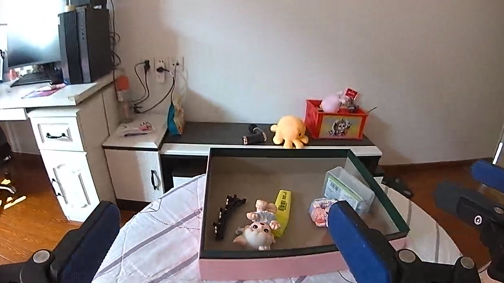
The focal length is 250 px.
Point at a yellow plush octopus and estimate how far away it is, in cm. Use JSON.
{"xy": [289, 131], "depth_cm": 122.6}
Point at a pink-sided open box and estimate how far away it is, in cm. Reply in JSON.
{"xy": [268, 266], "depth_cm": 25.7}
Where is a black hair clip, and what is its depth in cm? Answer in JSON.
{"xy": [225, 214], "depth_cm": 36.2}
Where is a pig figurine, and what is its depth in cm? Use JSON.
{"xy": [259, 226], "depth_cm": 30.5}
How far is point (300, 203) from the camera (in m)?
0.40
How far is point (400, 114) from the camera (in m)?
1.50
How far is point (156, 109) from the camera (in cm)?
145.9
